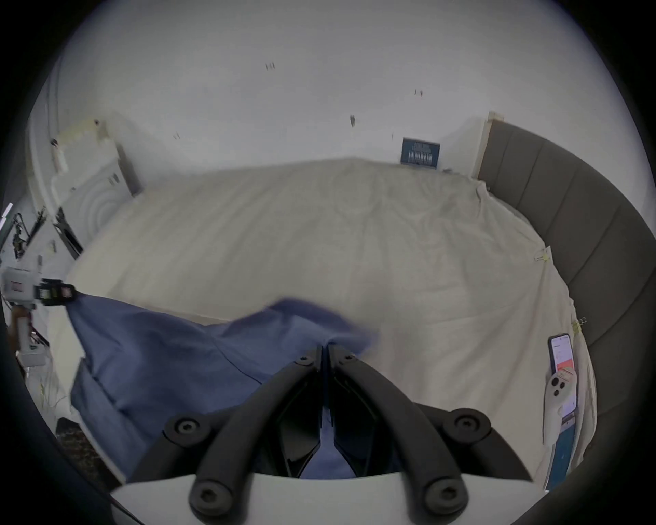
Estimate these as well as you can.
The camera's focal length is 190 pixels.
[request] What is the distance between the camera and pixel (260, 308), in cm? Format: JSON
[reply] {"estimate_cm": 28.3}
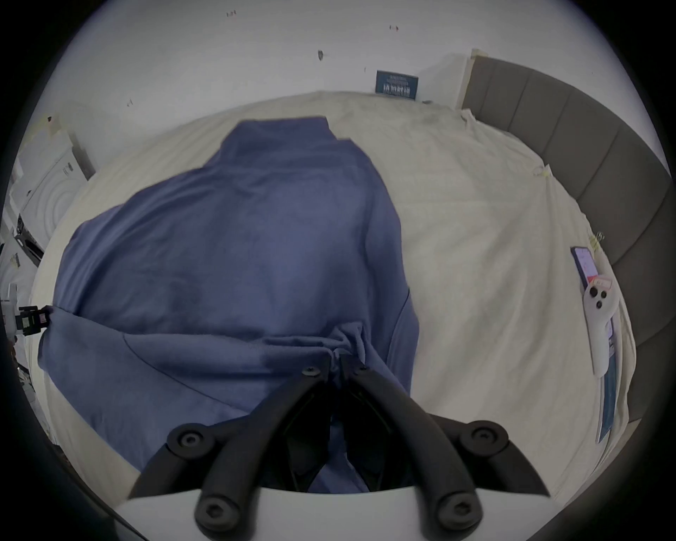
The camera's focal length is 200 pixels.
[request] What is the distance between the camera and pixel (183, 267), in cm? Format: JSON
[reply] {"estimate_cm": 14.4}
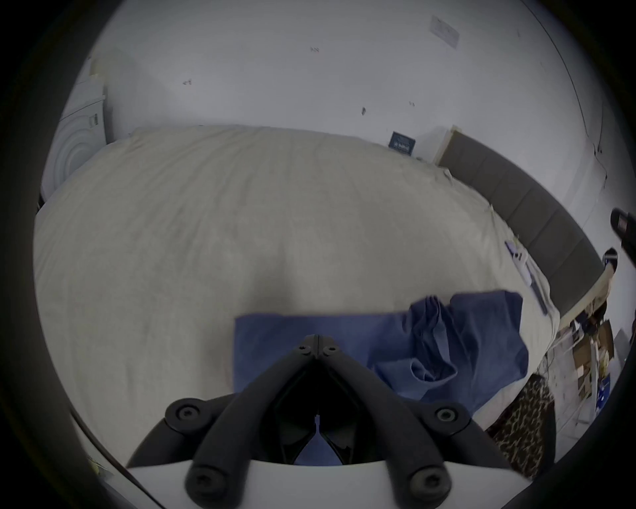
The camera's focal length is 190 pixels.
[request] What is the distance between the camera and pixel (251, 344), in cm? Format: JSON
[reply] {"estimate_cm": 14.4}
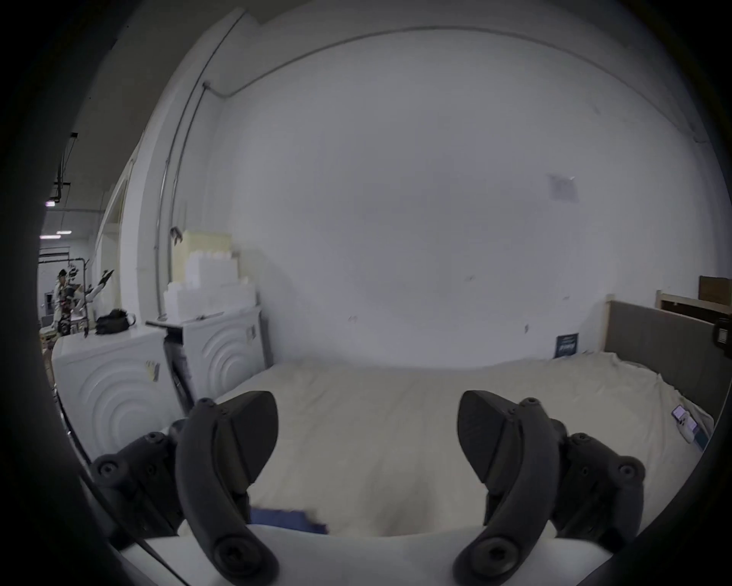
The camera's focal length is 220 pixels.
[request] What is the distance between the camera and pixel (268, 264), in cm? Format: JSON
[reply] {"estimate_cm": 136.5}
